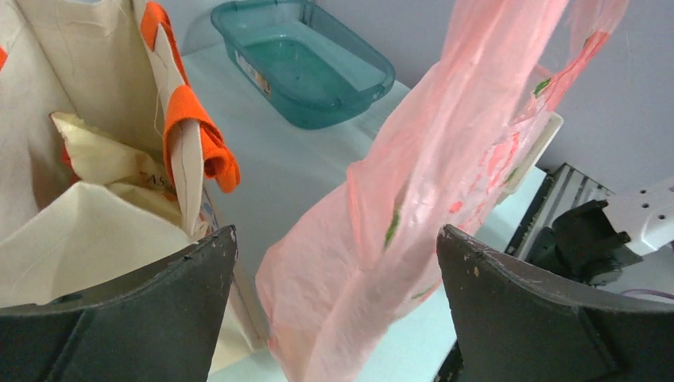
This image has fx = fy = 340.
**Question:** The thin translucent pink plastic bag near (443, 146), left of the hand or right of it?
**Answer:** Right

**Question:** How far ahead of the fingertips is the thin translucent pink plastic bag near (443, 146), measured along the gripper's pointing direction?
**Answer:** Approx. 0.7 cm

